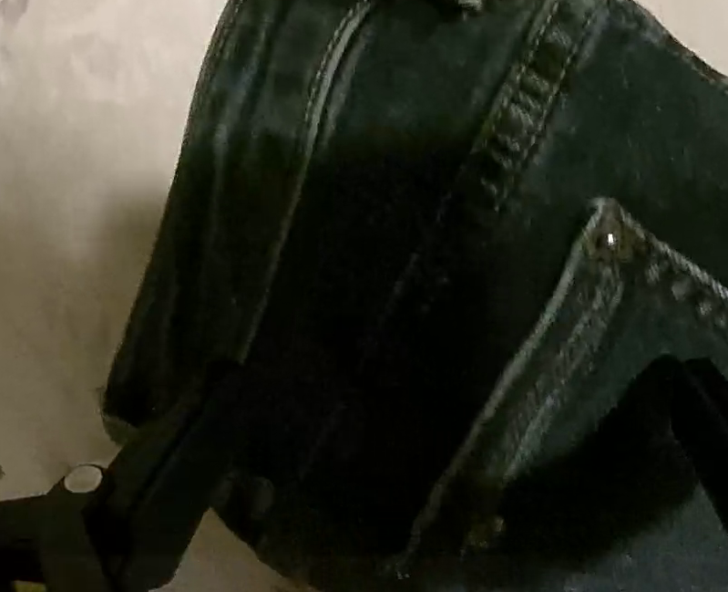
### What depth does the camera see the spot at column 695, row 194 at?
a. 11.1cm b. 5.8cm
a. 11.1cm

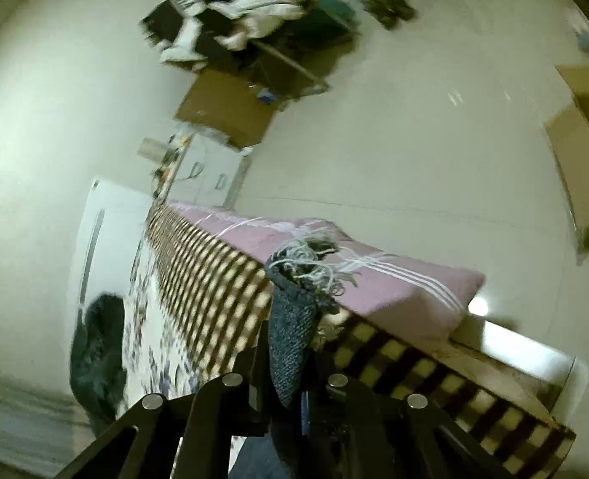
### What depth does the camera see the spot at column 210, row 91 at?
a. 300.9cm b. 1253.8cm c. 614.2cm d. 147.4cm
d. 147.4cm

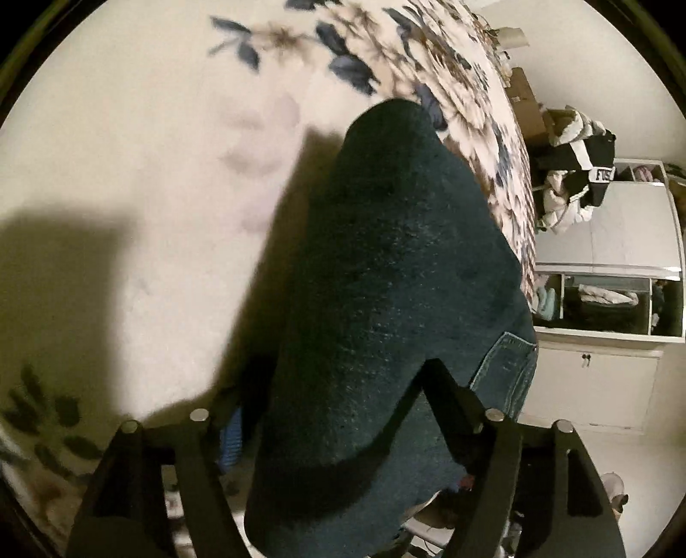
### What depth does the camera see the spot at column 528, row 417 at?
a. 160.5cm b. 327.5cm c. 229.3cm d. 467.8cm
c. 229.3cm

